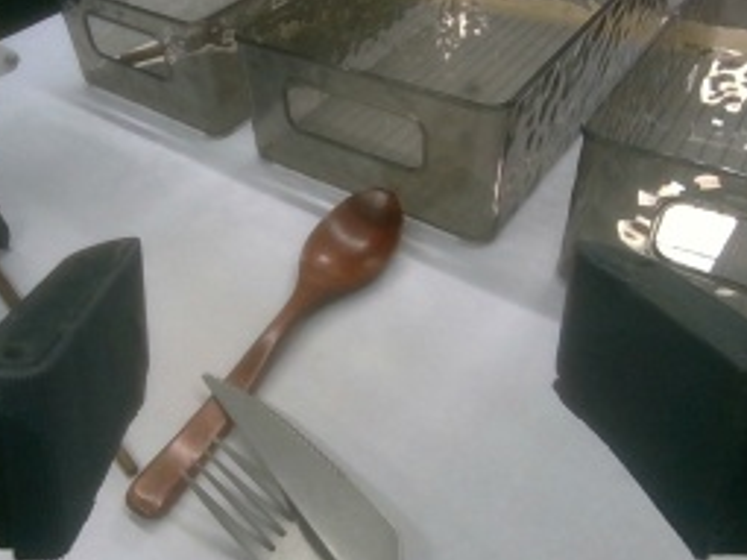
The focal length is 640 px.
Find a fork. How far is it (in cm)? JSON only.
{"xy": [256, 511], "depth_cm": 21.9}
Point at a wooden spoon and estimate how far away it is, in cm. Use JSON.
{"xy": [352, 238], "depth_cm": 29.4}
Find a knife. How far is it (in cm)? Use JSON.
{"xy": [350, 526], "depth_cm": 20.6}
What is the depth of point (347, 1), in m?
0.40
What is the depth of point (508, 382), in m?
0.25
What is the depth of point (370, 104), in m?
0.29
